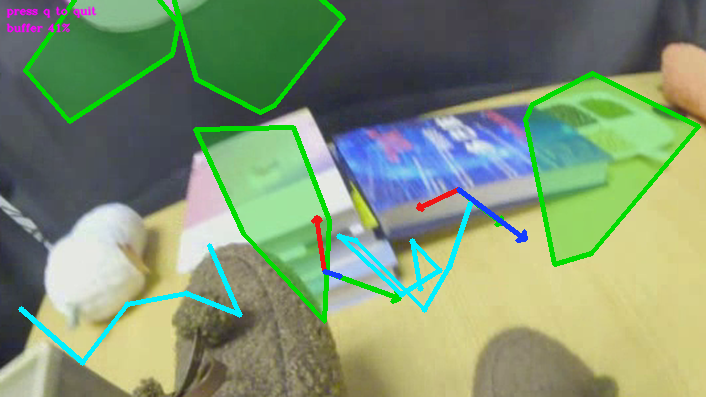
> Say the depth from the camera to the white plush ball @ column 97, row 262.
The depth is 445mm.
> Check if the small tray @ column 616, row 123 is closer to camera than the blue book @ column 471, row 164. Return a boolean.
false
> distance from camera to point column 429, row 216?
It's about 400mm away.
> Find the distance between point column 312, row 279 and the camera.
I'd estimate 389mm.
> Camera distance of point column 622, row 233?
380mm.
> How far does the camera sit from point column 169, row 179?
It's roughly 793mm from the lens.
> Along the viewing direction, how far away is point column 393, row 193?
Somewhere near 402mm.
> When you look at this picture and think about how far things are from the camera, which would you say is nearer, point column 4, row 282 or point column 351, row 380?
Point column 351, row 380, it seems.
